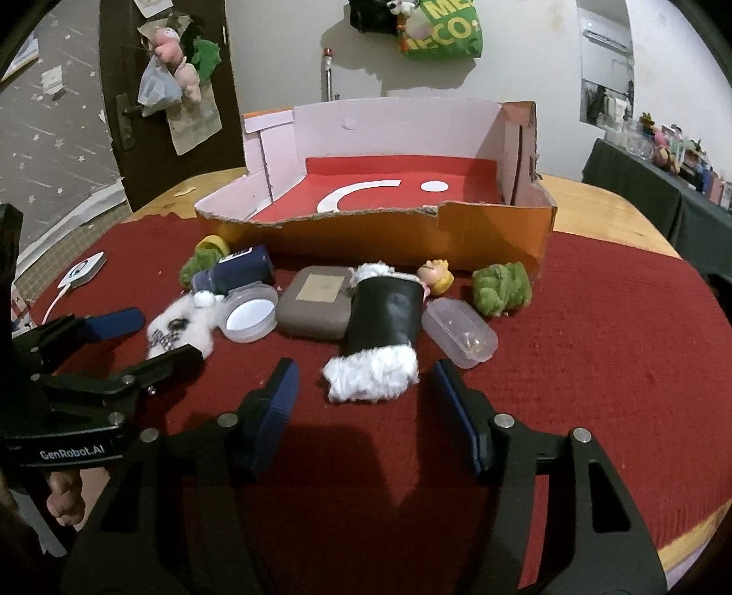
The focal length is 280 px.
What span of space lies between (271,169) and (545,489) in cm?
37.2

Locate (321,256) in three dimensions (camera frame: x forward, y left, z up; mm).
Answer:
(192, 30, 26)

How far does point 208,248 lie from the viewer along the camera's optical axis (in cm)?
19.7

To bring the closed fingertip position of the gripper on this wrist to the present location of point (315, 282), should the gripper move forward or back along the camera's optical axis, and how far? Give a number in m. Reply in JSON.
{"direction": "forward", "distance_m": 0.027}

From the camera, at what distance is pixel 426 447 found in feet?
0.319

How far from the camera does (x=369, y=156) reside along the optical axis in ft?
1.082

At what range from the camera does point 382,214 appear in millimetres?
144

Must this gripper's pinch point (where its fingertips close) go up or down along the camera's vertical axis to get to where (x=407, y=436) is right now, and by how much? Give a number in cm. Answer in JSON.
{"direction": "down", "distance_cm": 2.1}

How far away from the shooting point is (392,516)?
0.252ft

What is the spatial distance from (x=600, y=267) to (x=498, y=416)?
0.192 m

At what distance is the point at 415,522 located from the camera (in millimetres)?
74

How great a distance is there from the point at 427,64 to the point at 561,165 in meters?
0.742

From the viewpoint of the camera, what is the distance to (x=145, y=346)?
0.151m

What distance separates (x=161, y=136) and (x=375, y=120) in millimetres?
1185

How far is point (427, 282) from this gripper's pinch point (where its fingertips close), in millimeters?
60

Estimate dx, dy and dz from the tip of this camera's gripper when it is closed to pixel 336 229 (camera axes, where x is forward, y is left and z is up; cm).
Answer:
(3.2, 1.8, 7.4)

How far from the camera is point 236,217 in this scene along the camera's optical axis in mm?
262

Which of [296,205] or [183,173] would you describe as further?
[183,173]

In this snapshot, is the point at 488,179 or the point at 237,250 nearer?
the point at 237,250

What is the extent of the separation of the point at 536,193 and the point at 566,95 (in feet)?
3.922

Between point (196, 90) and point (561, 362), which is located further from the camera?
point (196, 90)

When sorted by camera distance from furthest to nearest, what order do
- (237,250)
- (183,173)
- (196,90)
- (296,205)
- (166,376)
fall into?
(183,173), (196,90), (296,205), (237,250), (166,376)

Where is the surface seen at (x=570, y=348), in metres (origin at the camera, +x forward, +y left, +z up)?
(0.121, -0.112, -0.031)

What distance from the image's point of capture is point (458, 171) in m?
0.307

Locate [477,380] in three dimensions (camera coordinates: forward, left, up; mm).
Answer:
(118, -52, -40)

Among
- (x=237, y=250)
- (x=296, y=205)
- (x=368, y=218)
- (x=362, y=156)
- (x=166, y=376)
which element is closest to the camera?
(x=166, y=376)

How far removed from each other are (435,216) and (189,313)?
15.9cm
